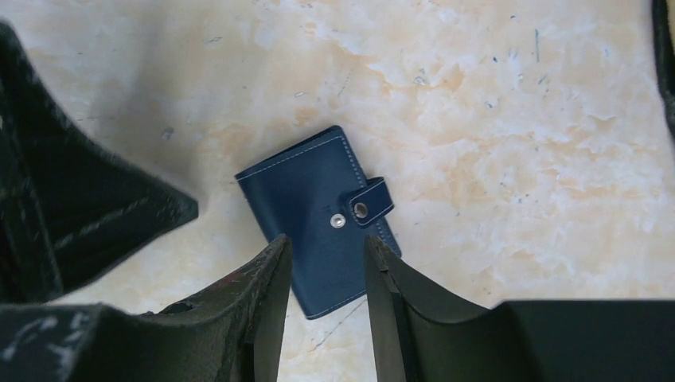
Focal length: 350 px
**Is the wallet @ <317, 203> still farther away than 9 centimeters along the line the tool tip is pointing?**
No

